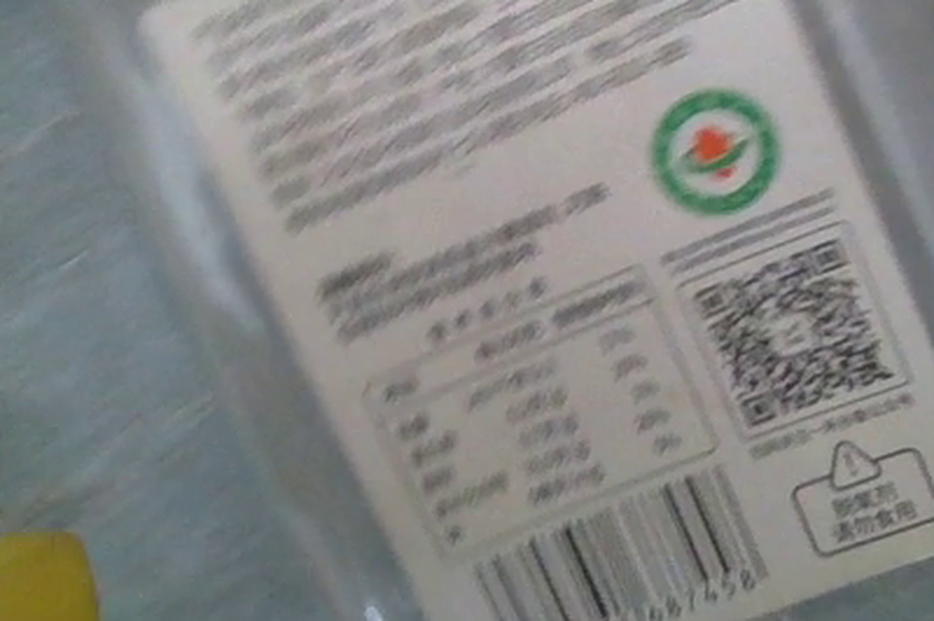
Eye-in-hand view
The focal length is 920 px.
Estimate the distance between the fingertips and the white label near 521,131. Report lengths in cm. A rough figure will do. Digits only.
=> 7
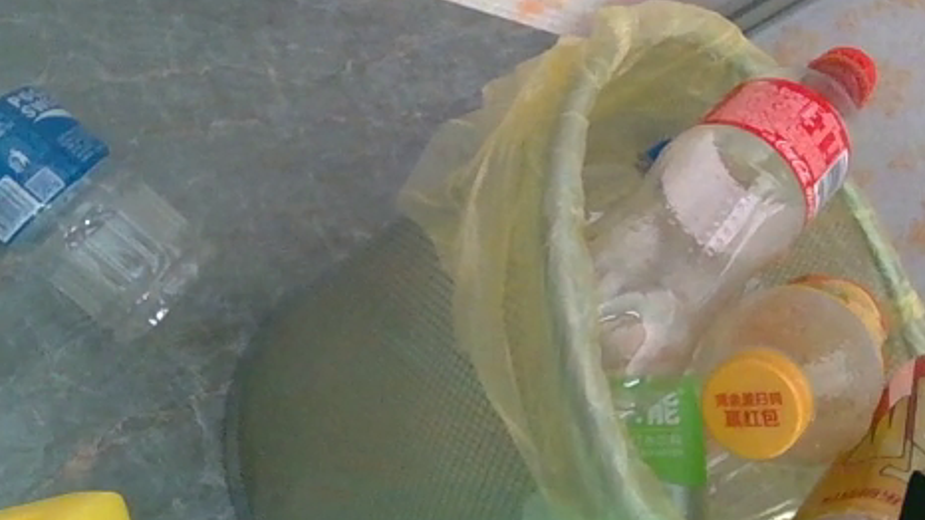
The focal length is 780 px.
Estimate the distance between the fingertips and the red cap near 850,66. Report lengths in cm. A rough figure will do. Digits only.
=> 34
